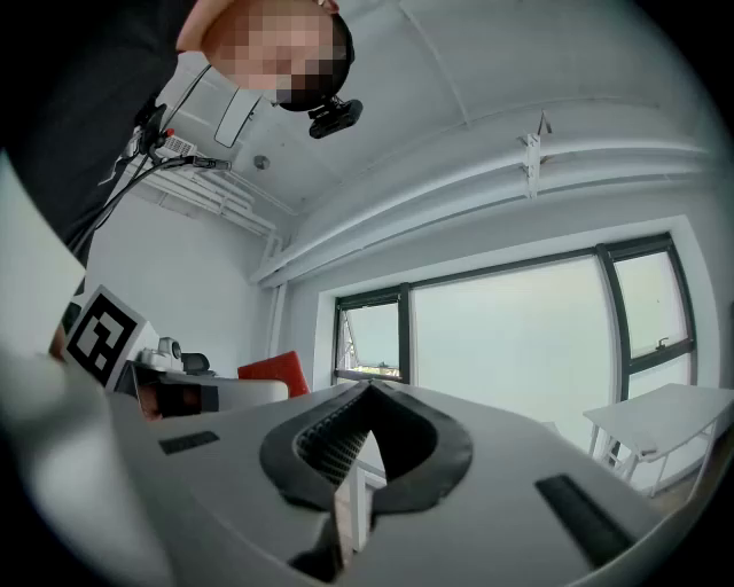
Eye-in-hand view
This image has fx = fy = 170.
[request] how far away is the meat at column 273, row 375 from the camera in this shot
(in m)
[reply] Depth: 0.140 m.
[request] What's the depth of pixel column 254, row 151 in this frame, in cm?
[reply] 149.7 cm from the camera.
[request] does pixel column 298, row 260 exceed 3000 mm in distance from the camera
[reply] no
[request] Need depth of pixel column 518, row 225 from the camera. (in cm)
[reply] About 84.9 cm from the camera.
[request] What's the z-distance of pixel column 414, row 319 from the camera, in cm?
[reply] It's about 148.8 cm away.
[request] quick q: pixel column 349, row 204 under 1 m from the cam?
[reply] no
